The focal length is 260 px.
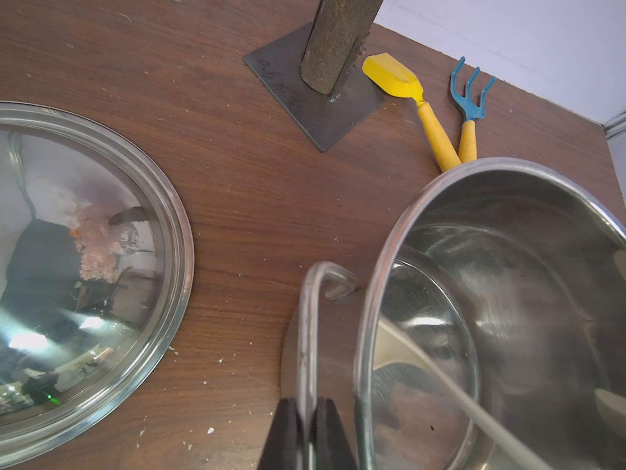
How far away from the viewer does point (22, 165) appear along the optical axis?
0.23 m

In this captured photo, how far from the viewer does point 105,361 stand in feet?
0.67

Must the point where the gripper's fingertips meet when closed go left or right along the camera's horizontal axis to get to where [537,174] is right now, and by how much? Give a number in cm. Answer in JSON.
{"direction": "right", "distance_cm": 13.4}

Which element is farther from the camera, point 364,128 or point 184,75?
point 364,128

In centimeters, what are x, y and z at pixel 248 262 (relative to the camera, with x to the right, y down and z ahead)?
(-7.0, 2.8, 27.7)

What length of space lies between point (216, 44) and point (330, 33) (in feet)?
0.53

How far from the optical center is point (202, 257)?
26.1 cm

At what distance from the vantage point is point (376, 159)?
40.1 cm

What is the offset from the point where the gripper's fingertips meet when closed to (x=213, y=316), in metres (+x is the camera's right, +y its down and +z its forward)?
(-0.094, 0.020, 0.155)

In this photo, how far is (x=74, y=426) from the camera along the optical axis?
0.18 meters

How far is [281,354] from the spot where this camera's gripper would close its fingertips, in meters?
0.18

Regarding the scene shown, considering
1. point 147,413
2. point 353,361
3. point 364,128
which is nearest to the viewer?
point 353,361

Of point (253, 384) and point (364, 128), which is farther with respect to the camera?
point (364, 128)

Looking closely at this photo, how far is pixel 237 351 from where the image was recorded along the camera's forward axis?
0.25 meters

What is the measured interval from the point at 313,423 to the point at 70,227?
26.5 cm

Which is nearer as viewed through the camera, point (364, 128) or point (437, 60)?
point (364, 128)

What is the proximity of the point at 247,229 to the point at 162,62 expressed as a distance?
218mm

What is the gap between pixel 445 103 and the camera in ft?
1.58

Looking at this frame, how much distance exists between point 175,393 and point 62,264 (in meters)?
0.14

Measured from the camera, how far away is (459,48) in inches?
20.22

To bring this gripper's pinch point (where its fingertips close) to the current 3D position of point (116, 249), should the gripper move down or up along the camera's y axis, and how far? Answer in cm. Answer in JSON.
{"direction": "up", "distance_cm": 4.2}

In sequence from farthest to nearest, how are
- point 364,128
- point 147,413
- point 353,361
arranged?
point 364,128
point 147,413
point 353,361

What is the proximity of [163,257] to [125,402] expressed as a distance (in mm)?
115

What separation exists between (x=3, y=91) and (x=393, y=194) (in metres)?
0.44

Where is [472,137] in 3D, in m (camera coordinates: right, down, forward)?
(0.247, -0.141, 0.424)

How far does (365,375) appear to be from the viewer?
0.10 meters

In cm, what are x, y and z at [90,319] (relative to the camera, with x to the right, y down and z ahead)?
(-18.5, 6.5, 20.9)
